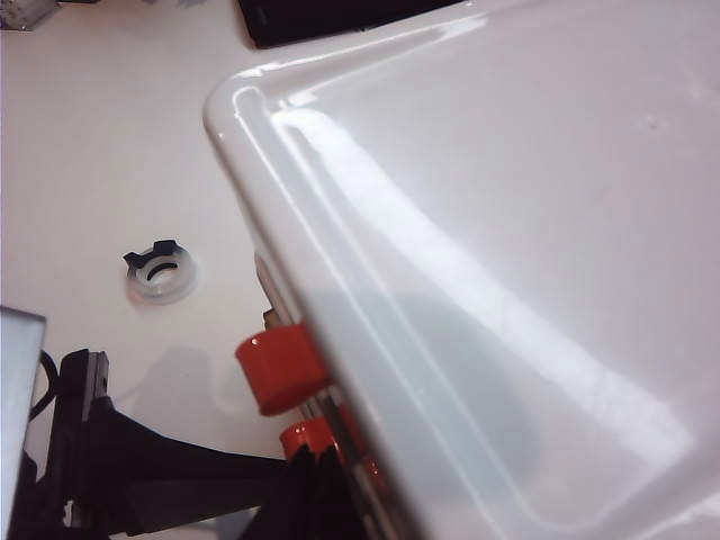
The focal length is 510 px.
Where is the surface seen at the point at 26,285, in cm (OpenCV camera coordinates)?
(-27.1, 1.3, 41.0)

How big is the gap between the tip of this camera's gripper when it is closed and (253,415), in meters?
0.248

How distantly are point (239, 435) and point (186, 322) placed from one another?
3.99 inches

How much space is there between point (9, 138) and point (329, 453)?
0.604m

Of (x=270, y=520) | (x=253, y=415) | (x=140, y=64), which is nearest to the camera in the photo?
(x=270, y=520)

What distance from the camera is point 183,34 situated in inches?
25.94

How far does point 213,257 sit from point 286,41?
1.111 ft

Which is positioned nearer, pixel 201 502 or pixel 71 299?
pixel 201 502

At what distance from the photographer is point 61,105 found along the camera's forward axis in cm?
57.3

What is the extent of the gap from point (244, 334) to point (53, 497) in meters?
0.205

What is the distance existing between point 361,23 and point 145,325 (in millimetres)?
450

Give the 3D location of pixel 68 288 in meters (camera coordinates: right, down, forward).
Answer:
(-0.235, 0.016, 0.405)

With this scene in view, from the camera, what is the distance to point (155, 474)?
173 mm

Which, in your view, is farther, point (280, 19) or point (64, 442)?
point (280, 19)

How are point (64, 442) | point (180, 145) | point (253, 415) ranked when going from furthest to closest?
1. point (180, 145)
2. point (253, 415)
3. point (64, 442)

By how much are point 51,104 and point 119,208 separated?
22.0 centimetres

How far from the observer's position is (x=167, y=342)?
1.207 ft

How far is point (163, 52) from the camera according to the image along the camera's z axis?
632 millimetres

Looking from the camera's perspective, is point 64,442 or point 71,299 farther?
point 71,299

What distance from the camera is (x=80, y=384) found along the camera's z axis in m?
0.200

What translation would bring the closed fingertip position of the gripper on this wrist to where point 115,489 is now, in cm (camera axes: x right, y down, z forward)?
(-7.4, 3.6, 7.4)

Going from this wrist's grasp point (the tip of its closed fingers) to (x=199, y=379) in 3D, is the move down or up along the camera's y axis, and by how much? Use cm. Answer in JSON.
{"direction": "down", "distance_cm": 3.8}

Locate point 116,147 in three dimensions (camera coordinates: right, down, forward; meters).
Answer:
(-0.251, -0.121, 0.516)

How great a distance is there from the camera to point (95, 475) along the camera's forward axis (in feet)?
0.549

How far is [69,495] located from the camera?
16.5 centimetres

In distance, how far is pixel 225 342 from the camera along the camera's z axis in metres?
0.365
